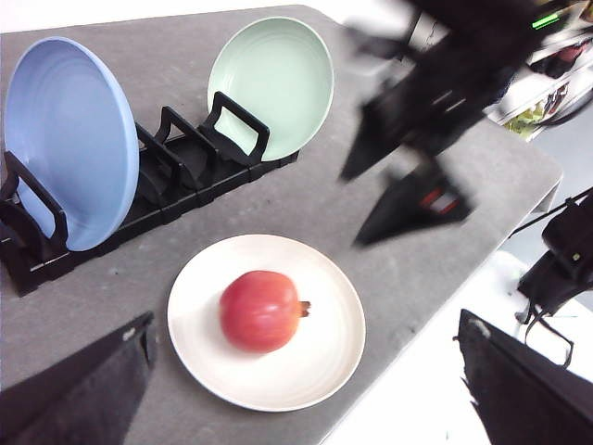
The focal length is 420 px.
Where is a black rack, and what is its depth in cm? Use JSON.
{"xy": [38, 260], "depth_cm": 41.0}
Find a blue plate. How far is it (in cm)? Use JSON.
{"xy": [69, 120], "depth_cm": 43.3}
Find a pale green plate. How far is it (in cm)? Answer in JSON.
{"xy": [272, 69], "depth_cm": 62.0}
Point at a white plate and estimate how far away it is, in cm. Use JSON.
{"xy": [297, 375], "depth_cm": 41.7}
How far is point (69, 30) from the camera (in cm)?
74.4
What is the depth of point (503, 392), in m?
0.098
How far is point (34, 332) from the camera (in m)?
0.386
